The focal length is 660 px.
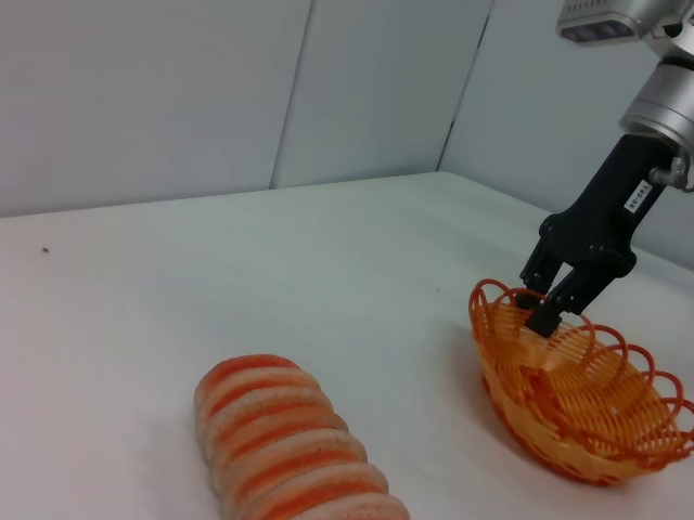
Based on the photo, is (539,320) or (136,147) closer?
(539,320)

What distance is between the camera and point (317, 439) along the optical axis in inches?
10.24

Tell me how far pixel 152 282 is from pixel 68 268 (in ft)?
0.164

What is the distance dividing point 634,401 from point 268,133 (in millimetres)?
395

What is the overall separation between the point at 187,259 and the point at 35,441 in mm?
209

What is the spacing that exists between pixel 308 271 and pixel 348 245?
8.5 centimetres

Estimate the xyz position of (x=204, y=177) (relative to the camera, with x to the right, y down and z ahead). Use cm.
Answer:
(-12.0, -7.6, 58.6)

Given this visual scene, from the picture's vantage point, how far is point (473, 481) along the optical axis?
32.9 cm

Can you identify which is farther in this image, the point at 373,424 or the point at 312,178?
the point at 312,178

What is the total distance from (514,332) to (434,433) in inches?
4.00

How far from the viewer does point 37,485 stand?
0.834 feet

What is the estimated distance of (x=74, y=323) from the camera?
35.9 cm

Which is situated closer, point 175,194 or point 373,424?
point 373,424

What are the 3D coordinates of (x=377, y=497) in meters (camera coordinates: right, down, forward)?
(0.014, 0.086, 0.242)

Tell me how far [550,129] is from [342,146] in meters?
0.318

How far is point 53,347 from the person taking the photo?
0.335m

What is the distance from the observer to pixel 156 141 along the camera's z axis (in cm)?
52.5

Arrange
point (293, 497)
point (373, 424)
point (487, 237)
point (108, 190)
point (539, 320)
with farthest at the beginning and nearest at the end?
point (487, 237) → point (108, 190) → point (539, 320) → point (373, 424) → point (293, 497)

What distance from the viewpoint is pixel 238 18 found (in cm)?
53.4

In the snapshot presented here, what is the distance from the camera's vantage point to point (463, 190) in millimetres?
894

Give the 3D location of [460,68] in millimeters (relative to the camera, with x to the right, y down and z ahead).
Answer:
(159, -257, 877)

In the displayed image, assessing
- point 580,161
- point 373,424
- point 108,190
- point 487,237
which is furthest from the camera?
point 580,161

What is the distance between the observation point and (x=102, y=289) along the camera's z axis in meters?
0.398
